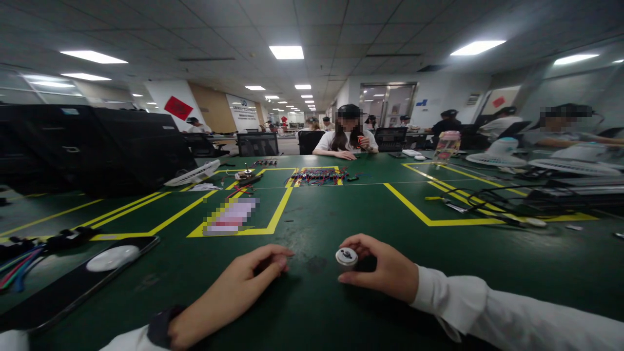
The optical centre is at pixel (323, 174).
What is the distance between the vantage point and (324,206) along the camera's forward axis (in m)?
0.44

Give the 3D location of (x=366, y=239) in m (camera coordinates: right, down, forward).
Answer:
(0.068, 0.137, 0.238)

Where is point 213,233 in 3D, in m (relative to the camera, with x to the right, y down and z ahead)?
(-0.249, 0.181, 0.343)

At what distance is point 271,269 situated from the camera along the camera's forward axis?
21.1 cm

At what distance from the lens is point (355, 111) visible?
3.601 ft

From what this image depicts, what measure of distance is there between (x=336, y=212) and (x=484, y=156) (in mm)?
970

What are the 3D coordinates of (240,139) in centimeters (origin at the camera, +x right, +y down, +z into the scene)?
(-102.0, -57.1, 186.7)

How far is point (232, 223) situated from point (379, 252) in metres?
0.35

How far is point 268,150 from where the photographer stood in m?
3.94

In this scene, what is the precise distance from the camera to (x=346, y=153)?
0.98 m

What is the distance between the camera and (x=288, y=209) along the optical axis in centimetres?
43.8

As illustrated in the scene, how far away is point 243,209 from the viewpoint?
1.370 feet

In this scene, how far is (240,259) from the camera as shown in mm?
206

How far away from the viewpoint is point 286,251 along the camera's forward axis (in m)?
0.24
